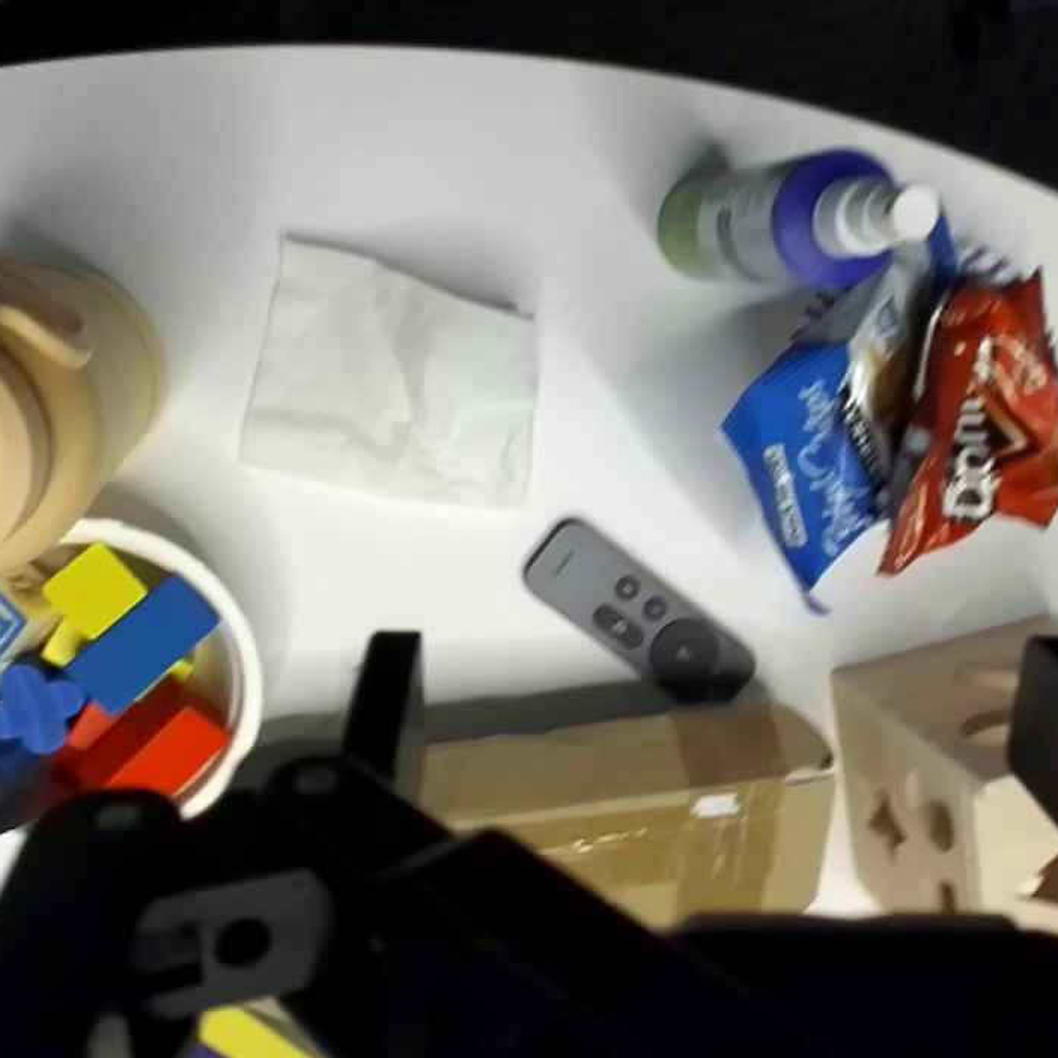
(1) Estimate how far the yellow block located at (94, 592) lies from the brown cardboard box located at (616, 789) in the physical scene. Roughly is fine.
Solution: I get 10 inches.
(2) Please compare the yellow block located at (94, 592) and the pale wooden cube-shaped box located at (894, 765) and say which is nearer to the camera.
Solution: The yellow block is closest.
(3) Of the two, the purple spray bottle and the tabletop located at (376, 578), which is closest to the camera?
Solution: Going with the purple spray bottle.
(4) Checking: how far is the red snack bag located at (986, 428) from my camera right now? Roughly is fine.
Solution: It's 20 inches away.
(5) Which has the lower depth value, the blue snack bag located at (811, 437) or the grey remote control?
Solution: Closer: the blue snack bag
